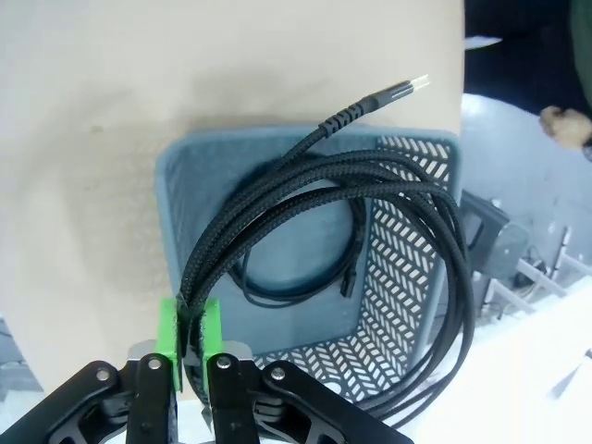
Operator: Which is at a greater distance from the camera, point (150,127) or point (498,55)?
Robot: In this photo, of point (150,127) and point (498,55), the more distant one is point (498,55).
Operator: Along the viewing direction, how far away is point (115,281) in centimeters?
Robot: Point (115,281) lies at roughly 32.3 centimetres from the camera.
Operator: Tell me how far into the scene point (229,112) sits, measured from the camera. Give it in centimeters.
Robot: Point (229,112) has a depth from the camera of 29.4 centimetres.
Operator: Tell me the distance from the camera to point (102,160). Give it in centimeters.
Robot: The distance between the lens and point (102,160) is 27.4 centimetres.
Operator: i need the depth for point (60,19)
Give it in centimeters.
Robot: The scene depth at point (60,19) is 20.8 centimetres.
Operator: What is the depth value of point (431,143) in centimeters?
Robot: The estimated depth of point (431,143) from the camera is 26.2 centimetres.
